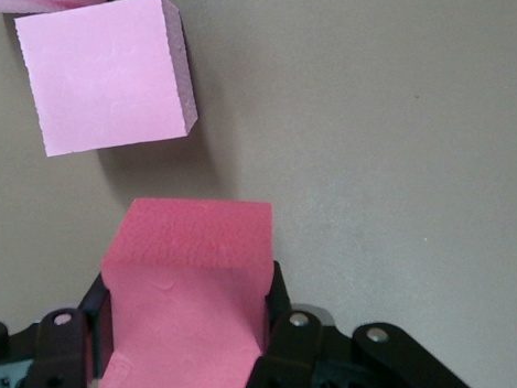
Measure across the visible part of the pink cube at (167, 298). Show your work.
True span ≈ 4.8 cm
Edges: (112, 297), (265, 301)
Apparent span = √((265 − 112)² + (301 − 297)²) = 153 px
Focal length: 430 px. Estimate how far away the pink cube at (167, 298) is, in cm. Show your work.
Distance from the camera = focal length × true span / apparent span = 430 × 4.8 / 153 = 13.5 cm
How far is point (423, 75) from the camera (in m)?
0.230
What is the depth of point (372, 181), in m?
0.242
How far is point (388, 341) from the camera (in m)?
0.105
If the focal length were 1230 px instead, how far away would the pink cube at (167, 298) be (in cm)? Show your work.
Distance from the camera = focal length × true span / apparent span = 1230 × 4.8 / 153 = 38.6 cm
